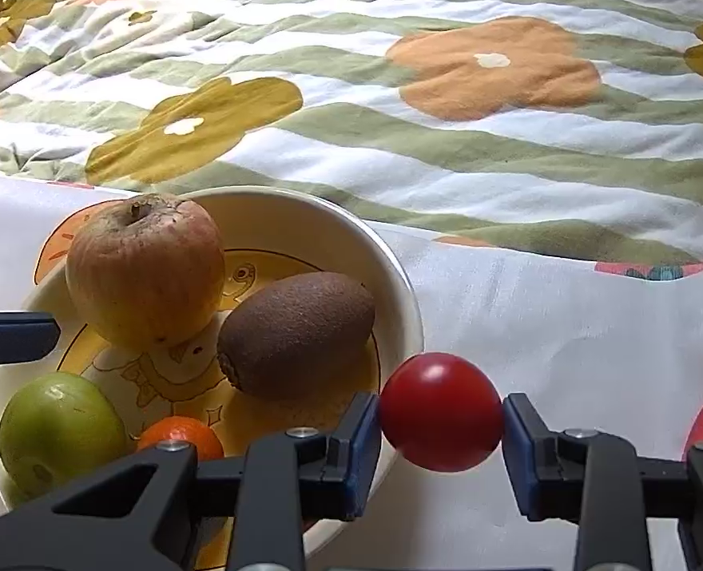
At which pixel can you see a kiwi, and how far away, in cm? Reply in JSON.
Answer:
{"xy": [297, 331], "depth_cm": 21.9}

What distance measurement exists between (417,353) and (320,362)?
0.120ft

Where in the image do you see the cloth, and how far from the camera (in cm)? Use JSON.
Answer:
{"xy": [586, 319], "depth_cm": 24.5}

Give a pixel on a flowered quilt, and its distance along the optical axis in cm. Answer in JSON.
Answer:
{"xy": [467, 38], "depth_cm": 76.8}

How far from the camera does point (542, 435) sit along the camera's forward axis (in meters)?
0.10

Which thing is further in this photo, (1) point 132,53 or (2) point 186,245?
(1) point 132,53

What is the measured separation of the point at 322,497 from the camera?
0.317ft

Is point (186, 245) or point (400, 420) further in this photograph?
point (186, 245)

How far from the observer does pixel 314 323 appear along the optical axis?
0.724 feet

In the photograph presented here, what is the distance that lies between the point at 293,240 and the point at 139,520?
0.22 meters

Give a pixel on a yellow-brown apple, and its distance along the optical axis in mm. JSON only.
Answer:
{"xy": [143, 268], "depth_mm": 225}

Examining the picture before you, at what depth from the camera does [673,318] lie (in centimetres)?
22.9

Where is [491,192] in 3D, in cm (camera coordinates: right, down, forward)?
(13.6, -9.1, 56.8)

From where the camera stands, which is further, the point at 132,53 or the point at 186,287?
the point at 132,53

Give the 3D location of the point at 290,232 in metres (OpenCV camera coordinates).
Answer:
(-0.029, -0.025, 0.284)

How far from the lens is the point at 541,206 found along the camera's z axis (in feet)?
1.77

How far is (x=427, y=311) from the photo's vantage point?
266 millimetres

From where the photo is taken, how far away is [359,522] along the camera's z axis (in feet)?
0.68

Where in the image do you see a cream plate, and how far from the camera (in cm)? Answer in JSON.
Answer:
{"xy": [404, 295], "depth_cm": 22.7}

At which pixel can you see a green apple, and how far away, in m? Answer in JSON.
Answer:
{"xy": [60, 422], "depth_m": 0.194}

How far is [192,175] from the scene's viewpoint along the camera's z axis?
0.64 metres

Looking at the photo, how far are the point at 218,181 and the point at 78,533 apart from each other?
1.937ft

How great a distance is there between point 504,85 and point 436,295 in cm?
50.4
